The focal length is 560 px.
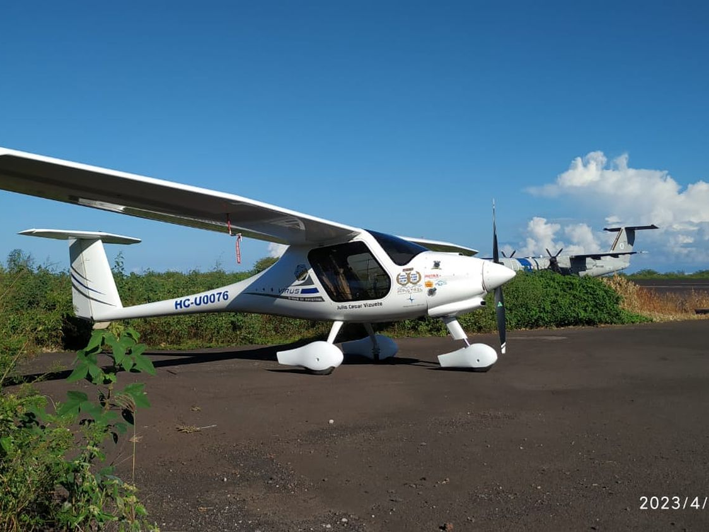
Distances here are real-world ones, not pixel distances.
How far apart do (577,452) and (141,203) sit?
6.74 metres

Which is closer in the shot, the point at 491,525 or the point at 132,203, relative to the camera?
the point at 491,525

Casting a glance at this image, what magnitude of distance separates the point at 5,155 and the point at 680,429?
7.15m

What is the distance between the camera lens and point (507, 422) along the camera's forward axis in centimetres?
608

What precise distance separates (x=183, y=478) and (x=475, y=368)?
5903mm

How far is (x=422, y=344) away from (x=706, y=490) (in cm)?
958

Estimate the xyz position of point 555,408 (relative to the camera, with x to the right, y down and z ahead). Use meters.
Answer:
(2.37, 1.68, 6.70)

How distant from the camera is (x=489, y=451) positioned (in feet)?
16.5

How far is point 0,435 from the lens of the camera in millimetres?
2822

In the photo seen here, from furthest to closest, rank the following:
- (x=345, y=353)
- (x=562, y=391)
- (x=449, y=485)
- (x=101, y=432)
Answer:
(x=345, y=353) > (x=562, y=391) > (x=449, y=485) > (x=101, y=432)

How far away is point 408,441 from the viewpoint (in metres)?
5.37

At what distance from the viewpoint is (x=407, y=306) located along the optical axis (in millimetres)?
9539

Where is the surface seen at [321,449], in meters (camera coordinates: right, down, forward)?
(-0.31, 1.69, 5.17)

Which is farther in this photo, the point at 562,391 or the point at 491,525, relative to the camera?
the point at 562,391

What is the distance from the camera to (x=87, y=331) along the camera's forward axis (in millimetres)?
13320

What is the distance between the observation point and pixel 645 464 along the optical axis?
181 inches

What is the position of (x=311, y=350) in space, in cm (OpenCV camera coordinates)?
(-73, 143, 944)

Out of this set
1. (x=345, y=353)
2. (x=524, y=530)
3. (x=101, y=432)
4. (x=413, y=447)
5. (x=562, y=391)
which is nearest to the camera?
(x=101, y=432)

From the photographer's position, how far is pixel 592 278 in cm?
1854

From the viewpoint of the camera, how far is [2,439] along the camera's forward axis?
8.58ft

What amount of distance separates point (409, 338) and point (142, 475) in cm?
1119

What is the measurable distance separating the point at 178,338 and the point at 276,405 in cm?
865

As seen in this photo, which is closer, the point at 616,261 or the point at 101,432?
the point at 101,432
